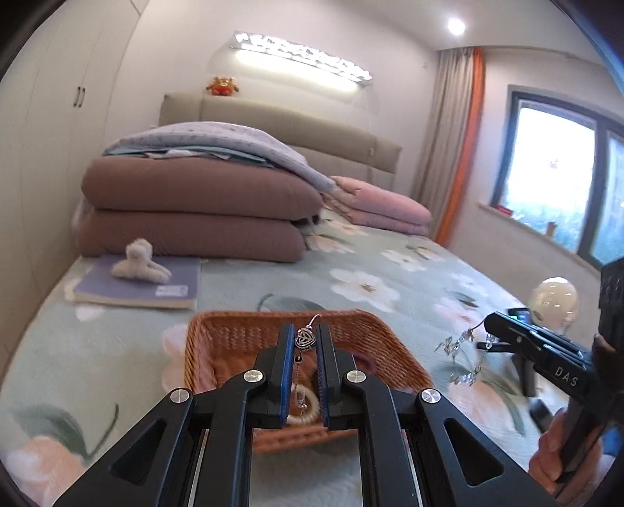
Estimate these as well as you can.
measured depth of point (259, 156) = 589 millimetres
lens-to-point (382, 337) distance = 353 millimetres
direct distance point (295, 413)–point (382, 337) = 183 millimetres
